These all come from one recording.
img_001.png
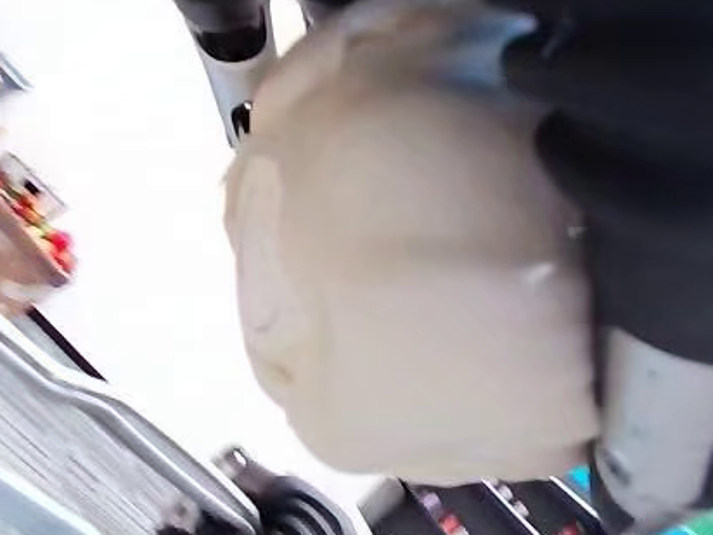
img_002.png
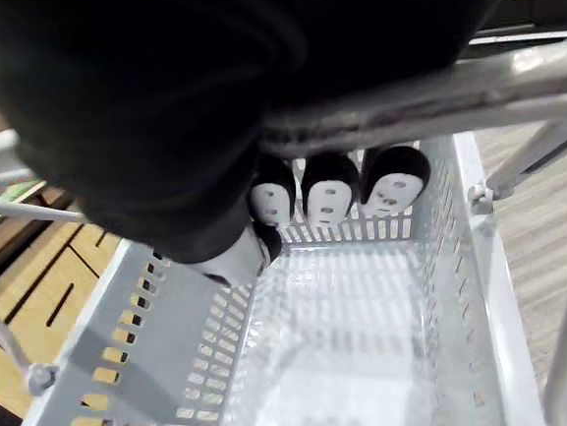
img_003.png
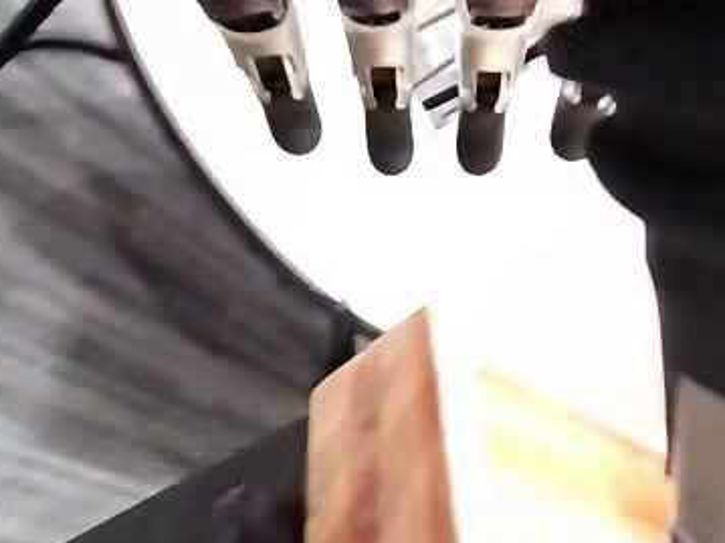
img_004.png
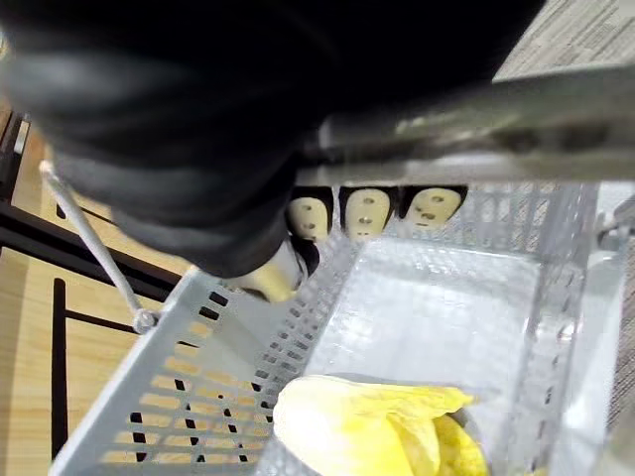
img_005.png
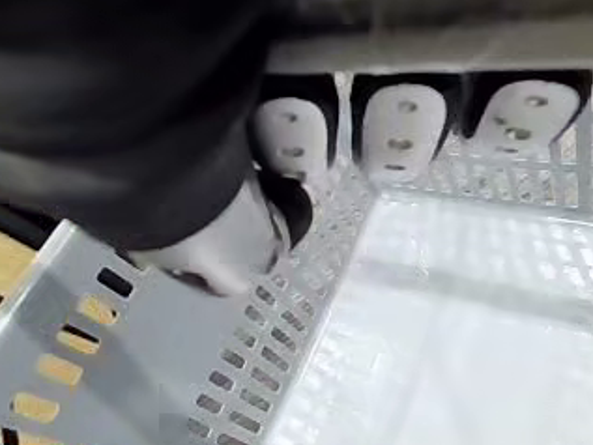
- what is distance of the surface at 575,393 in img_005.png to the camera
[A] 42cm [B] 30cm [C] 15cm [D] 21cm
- B
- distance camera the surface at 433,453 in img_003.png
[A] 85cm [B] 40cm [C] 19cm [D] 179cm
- C
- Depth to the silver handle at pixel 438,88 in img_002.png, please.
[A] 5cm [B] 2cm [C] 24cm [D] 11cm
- A
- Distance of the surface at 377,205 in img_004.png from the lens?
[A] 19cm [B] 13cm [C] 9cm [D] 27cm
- C
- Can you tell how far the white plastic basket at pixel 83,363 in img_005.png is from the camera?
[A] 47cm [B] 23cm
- B
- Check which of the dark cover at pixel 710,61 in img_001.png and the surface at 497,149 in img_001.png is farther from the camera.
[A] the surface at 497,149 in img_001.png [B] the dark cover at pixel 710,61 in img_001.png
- A
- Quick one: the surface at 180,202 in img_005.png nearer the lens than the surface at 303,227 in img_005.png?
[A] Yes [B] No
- A
